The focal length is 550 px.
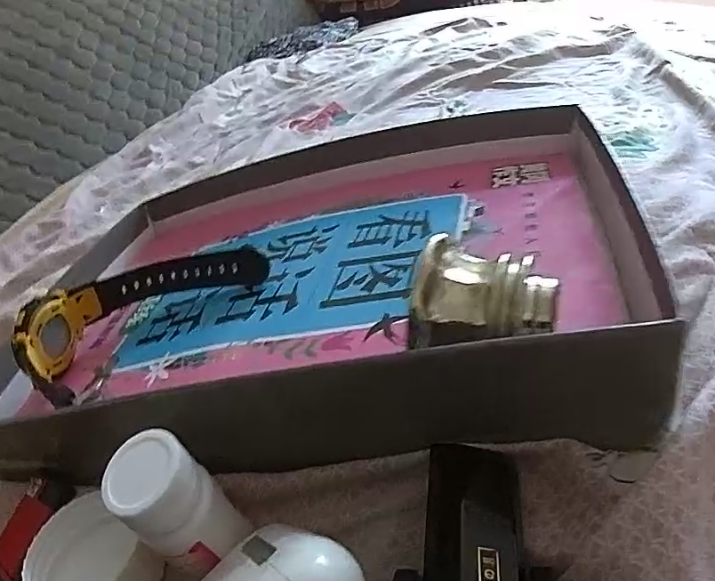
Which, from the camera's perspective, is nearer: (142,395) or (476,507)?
(476,507)

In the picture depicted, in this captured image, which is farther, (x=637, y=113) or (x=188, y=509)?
(x=637, y=113)

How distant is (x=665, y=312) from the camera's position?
123 mm

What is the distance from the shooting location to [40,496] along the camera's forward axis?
0.588 ft

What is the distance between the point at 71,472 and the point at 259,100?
2.163 ft

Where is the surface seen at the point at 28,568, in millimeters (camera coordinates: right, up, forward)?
(-114, -78, 140)

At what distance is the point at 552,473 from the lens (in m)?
0.123

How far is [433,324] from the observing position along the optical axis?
0.130m

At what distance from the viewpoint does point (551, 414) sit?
4.89 inches

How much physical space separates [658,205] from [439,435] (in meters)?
0.167

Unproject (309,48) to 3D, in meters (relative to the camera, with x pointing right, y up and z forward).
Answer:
(-0.158, 0.662, 1.383)

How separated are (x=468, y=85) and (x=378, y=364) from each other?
0.483m

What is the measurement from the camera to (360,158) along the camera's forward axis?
0.338 meters

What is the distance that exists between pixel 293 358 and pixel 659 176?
0.214m

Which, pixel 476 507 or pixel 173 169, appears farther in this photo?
pixel 173 169

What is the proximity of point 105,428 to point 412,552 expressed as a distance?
4.17 inches

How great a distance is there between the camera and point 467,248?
0.228 m

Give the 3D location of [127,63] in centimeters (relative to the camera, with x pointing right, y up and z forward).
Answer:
(-49.4, 50.1, 101.3)

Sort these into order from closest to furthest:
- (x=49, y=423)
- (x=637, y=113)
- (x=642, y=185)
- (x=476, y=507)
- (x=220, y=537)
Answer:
(x=476, y=507), (x=220, y=537), (x=49, y=423), (x=642, y=185), (x=637, y=113)

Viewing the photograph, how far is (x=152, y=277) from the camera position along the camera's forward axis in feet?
0.895

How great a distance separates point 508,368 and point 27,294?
0.410m

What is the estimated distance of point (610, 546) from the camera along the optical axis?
9.3cm

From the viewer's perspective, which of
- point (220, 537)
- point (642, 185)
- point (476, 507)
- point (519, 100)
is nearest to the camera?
point (476, 507)
